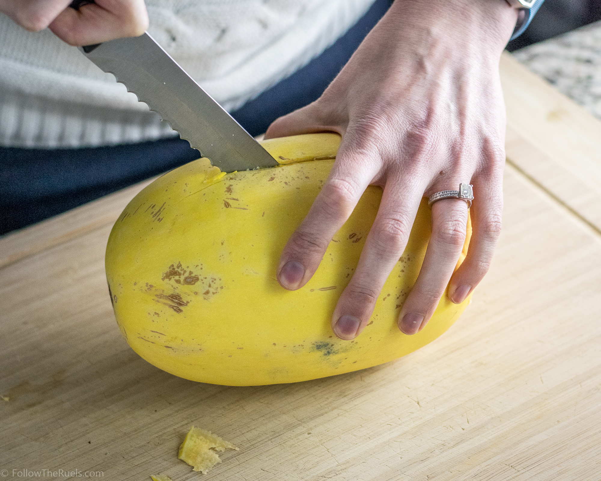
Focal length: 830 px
The actual length of the diamond engagement ring is close to 0.9 inches.
The serrated knife at (180, 101) and the yellow squash rind at (235, 284) are 3.8 inches apart.
The camera is separated from the serrated knife at (180, 101) by 16.7 inches.
The breadth of the squash peel scrap at (202, 449) is about 0.9 inches.
